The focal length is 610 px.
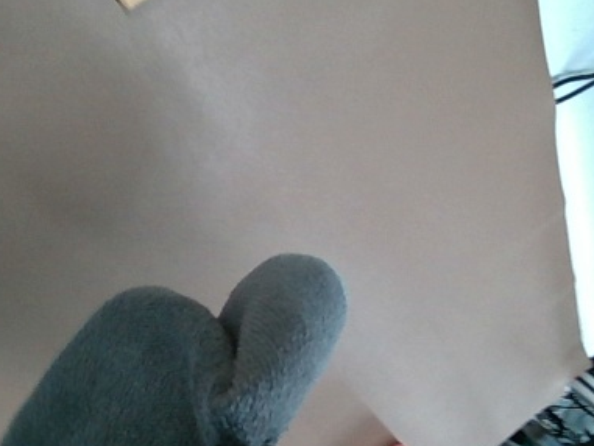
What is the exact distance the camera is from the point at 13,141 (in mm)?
438

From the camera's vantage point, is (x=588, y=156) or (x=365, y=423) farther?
(x=365, y=423)

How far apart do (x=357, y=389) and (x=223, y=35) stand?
0.54 m

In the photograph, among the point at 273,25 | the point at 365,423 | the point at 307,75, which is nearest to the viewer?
the point at 273,25

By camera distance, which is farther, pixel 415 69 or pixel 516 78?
pixel 516 78

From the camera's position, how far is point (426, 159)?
26.58 inches

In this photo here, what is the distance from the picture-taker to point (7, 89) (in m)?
0.42

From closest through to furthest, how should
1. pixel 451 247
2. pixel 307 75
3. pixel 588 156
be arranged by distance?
pixel 307 75 < pixel 451 247 < pixel 588 156

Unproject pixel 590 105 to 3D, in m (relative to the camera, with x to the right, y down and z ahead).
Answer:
(0.368, -0.147, 0.780)

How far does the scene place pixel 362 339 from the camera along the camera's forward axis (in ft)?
2.57

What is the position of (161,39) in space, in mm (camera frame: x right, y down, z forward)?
(-101, -135, 459)

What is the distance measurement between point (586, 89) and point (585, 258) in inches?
13.16

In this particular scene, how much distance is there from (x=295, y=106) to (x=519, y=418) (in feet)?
3.06

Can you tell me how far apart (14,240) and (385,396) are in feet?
1.97

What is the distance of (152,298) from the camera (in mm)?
190

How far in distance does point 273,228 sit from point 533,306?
0.57 meters

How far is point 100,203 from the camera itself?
0.50 metres

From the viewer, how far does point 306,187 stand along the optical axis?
0.61 metres

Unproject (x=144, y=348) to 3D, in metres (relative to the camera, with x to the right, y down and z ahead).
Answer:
(-0.047, 0.039, 0.182)

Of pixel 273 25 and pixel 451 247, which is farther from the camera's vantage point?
pixel 451 247

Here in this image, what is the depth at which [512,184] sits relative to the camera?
2.564 ft

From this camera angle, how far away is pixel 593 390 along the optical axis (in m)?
1.18
